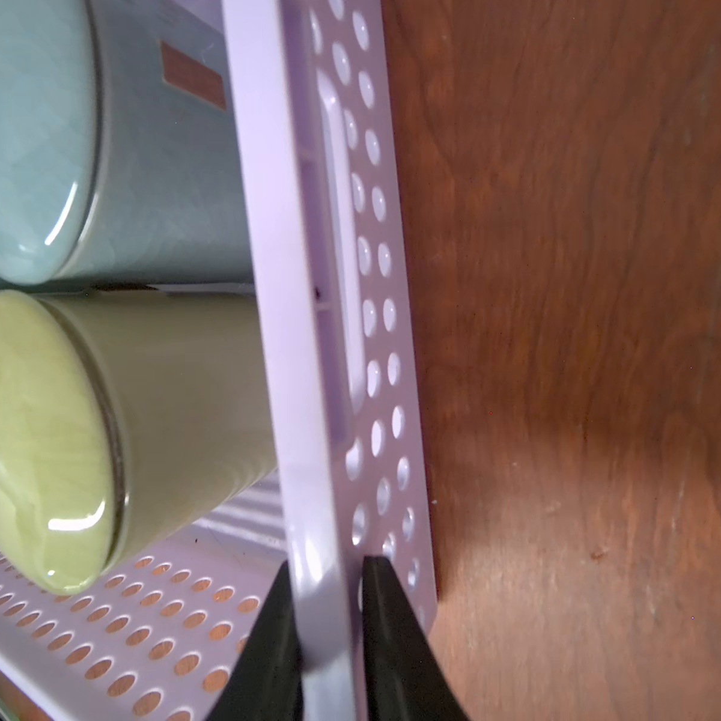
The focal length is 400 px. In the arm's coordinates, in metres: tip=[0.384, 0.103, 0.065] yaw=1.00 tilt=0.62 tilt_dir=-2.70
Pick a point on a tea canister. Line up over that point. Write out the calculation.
Tea canister: at (107, 434)
Going straight down, the gripper lands at: (388, 533)
Offset right in the image ≈ -0.056 m
Offset up in the image ≈ 0.031 m
Image right, in the arm's axes = (cos(yaw), sin(yaw)) = (cos(1.00), sin(1.00)) = (0.540, 0.841)
Image up, in the arm's axes = (-sin(yaw), cos(yaw)) = (-0.841, 0.540)
Move = offset right × image right + offset up × image up = -0.056 × (0.540, 0.841) + 0.031 × (-0.841, 0.540) = (-0.056, -0.030) m
Target = tip + move = (0.384, 0.103) + (-0.056, -0.030) = (0.328, 0.073) m
Distance to move = √((-0.056)² + (-0.030)²) = 0.064 m
Lined up to begin with (within 0.02 m)? 0.064 ≥ 0.02, so no
